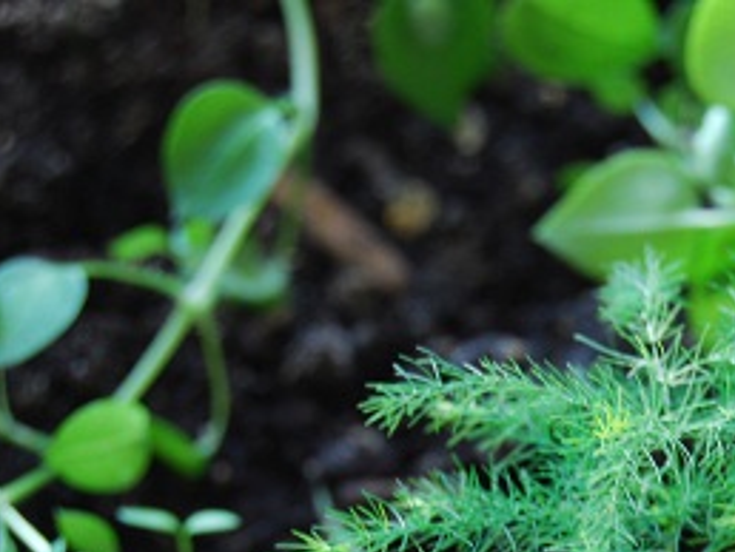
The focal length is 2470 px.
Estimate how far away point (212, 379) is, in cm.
23.6
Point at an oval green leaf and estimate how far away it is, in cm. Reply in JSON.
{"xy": [223, 149], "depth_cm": 23.0}
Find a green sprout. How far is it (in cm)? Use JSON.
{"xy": [673, 459], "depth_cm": 17.5}
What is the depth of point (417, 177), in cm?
26.0
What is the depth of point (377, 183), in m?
0.259
